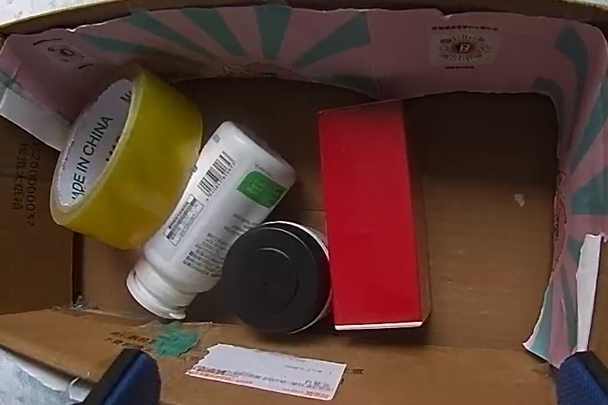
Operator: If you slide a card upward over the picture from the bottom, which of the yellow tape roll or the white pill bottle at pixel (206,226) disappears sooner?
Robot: The white pill bottle.
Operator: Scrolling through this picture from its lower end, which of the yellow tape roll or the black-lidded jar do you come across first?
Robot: The black-lidded jar.
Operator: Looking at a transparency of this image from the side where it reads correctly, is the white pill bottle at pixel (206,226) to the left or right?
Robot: Left.
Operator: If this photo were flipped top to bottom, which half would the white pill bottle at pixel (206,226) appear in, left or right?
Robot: Left.
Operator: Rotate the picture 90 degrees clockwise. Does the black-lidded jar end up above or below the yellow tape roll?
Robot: Below.
